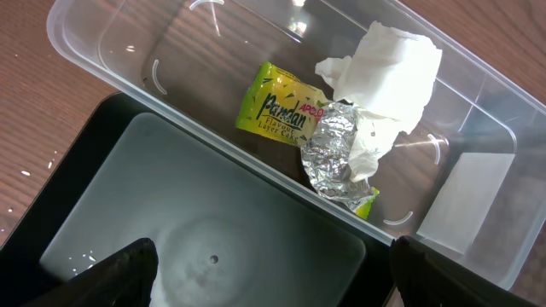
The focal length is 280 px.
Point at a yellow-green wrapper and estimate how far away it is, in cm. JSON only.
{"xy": [281, 112], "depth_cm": 22.5}
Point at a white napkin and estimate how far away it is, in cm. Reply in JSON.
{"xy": [384, 79], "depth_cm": 19.9}
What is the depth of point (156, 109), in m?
0.15
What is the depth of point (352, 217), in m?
0.18
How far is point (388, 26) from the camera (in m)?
0.18
